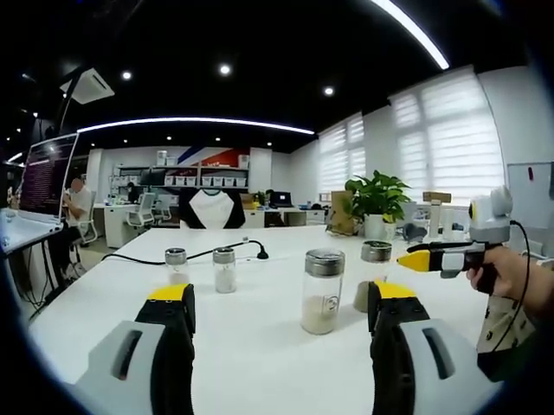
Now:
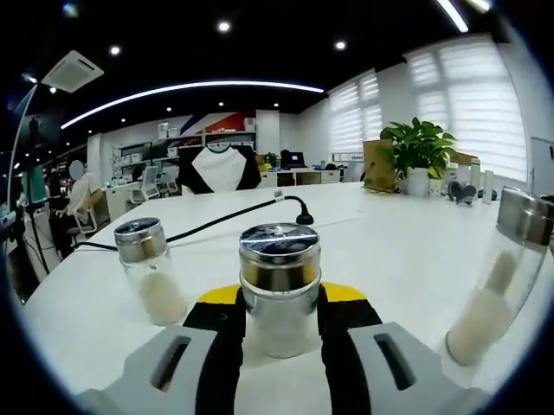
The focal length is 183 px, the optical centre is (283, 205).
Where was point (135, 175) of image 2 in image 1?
[131, 196]
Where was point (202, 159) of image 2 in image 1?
[198, 199]
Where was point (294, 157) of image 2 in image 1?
[282, 197]
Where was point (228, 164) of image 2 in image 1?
[219, 206]
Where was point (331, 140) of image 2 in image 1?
[319, 180]
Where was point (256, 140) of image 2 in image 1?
[248, 177]
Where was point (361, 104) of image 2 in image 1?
[347, 146]
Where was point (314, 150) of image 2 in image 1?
[303, 189]
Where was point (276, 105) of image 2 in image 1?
[269, 144]
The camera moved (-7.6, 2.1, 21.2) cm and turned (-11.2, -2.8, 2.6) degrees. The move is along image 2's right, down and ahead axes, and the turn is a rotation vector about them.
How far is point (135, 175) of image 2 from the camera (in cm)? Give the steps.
Match in image 1: (131, 196)
Lens distortion: too large to triangulate
Estimated depth ≈ 372.2 cm
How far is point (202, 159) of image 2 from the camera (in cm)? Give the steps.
Match in image 1: (198, 199)
Lens distortion: too large to triangulate
Estimated depth ≈ 90.1 cm
